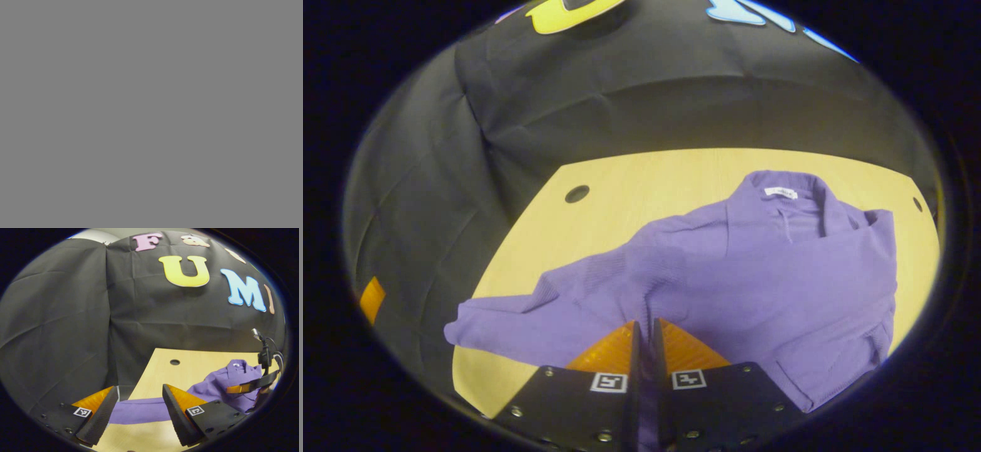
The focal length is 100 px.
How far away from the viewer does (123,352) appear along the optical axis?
983 millimetres

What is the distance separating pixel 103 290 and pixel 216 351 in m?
1.112

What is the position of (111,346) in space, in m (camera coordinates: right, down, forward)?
(-0.376, 0.072, 0.948)

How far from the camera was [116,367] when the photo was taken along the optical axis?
1011 millimetres

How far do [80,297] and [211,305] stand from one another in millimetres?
921

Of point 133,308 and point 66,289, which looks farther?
point 133,308

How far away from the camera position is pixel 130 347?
3.078 ft

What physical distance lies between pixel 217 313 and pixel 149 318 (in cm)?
51.4

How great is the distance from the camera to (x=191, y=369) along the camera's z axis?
1.624 ft

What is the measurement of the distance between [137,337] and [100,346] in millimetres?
339

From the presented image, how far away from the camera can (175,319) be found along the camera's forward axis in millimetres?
681

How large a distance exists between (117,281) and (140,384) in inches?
36.61

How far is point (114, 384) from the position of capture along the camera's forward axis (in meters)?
0.969

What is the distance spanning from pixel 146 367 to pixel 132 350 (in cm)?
42.3

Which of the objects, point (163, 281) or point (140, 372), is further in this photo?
point (140, 372)

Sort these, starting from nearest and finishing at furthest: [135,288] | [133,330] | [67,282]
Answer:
[67,282] < [135,288] < [133,330]

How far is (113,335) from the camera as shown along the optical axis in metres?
0.944

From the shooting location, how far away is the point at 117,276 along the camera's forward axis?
0.705 meters

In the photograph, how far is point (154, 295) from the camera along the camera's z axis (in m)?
0.673

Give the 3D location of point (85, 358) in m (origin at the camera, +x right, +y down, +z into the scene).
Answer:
(-0.484, 0.158, 0.634)

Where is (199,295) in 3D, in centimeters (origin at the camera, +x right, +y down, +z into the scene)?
(34.6, -34.5, 55.4)

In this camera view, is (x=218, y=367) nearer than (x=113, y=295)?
Yes

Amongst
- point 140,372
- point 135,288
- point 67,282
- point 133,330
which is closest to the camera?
point 67,282
